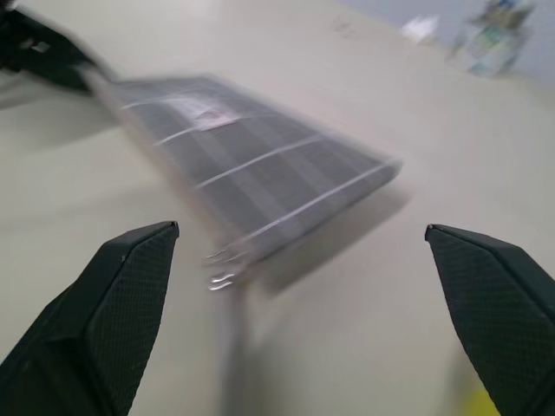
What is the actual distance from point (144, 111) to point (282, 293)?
15.2cm

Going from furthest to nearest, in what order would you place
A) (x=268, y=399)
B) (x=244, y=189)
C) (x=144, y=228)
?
(x=244, y=189), (x=268, y=399), (x=144, y=228)

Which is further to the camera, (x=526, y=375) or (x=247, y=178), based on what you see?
(x=247, y=178)

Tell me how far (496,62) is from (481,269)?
563 mm

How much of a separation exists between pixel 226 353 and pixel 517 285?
10.6 cm

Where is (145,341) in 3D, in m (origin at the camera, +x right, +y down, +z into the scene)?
(-0.028, 0.030, 0.075)

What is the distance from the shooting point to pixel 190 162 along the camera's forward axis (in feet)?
0.61

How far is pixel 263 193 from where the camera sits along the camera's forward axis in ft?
0.57

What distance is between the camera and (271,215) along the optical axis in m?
0.17

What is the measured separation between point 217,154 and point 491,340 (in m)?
0.16

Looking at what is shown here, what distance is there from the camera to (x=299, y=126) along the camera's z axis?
236 mm

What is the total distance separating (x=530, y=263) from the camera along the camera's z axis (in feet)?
0.23

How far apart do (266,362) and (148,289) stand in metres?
0.08

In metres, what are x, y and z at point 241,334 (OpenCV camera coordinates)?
(-0.013, 0.053, 0.142)

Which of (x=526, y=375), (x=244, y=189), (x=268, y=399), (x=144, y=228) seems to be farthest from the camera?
(x=244, y=189)

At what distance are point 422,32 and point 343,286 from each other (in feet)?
1.82

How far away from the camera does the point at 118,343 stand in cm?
6.4

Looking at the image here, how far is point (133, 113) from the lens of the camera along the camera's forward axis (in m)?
0.22

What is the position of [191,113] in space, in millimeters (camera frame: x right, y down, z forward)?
(-55, -63, 230)

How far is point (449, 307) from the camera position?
90 millimetres

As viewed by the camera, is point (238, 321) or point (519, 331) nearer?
point (519, 331)

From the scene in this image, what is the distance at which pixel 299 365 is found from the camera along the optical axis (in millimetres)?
138

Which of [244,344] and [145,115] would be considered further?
[145,115]
